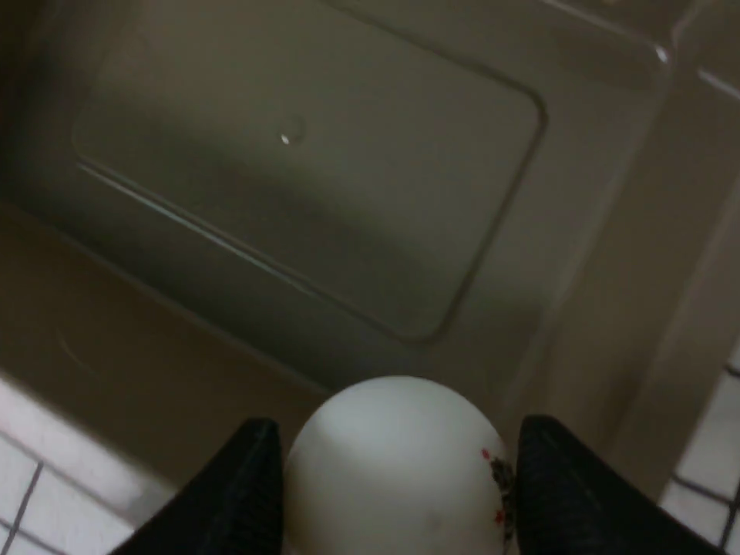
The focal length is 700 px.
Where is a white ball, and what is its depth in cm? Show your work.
Position in the image: (395, 463)
Edge pixels: (285, 465), (509, 465)
Size in the image = 509 − 285 = 224 px
Real size ≈ 3.5 cm
Distance = focal length × real size / size in the image = 700 × 3.5 / 224 = 10.9 cm
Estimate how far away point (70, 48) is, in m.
0.29
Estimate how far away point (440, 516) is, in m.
0.10
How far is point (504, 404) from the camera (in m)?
0.24
